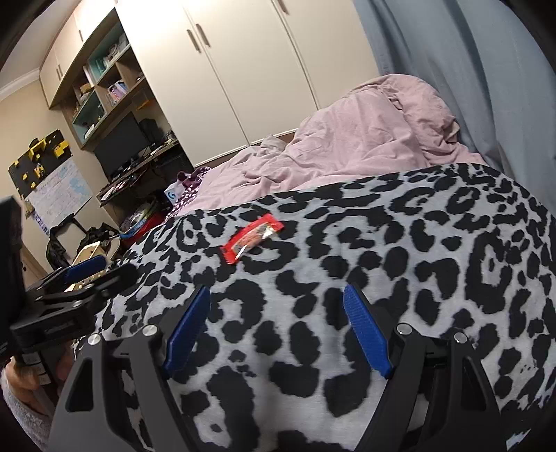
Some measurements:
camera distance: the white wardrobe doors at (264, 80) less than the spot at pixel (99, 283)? no
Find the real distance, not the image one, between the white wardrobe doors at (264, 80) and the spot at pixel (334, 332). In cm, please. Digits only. 119.4
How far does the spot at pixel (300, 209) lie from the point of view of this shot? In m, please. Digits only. 0.245
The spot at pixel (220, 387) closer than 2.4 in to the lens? no
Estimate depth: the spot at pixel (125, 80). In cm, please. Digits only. 107.6
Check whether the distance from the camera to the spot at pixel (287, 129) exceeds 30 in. yes
